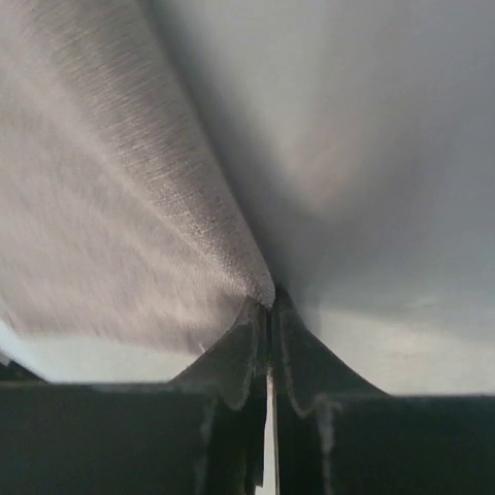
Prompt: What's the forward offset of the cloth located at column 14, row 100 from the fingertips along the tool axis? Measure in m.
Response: about 0.06 m

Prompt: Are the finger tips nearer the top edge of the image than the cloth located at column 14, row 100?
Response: no

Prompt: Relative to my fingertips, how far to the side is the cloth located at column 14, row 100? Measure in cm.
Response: 9 cm left

